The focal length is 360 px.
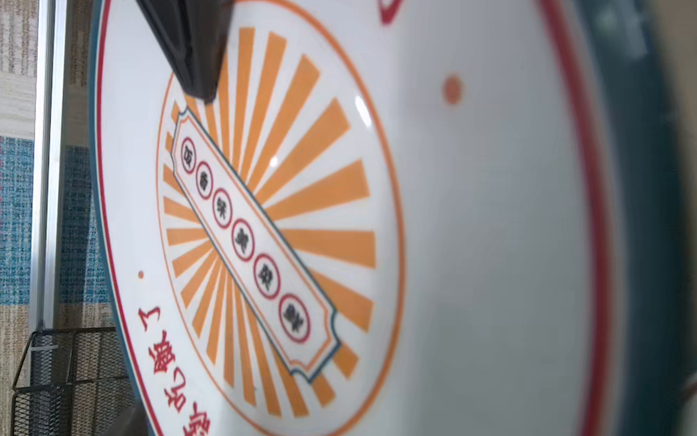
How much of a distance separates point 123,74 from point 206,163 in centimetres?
6.3

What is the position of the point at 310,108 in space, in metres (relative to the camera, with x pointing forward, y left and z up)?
(0.079, 0.009, 0.023)

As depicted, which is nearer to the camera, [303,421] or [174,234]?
[303,421]

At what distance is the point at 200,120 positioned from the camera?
4.38 inches

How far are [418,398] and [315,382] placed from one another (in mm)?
30

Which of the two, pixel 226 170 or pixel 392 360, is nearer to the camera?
pixel 392 360

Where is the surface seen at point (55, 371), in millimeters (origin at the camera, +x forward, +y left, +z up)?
(408, 401, -199)

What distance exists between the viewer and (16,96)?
37.5 centimetres

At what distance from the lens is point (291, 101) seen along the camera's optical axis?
0.271ft

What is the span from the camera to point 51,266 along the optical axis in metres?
0.387

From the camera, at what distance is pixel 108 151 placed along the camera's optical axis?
146mm

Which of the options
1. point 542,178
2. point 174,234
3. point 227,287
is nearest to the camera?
point 542,178

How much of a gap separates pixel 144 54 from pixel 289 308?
10.9cm

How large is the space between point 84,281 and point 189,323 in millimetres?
455

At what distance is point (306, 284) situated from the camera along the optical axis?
0.087 m

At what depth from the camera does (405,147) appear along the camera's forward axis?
0.203 feet

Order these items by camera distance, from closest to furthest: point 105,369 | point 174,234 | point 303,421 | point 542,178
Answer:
point 542,178
point 303,421
point 174,234
point 105,369

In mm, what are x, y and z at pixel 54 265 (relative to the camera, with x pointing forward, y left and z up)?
(390, 381, -58)

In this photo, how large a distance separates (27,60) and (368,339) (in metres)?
0.552

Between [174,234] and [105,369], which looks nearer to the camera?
[174,234]

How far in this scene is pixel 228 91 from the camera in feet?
0.322

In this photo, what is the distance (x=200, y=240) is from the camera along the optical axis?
0.401 ft

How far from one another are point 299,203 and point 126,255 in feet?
0.392
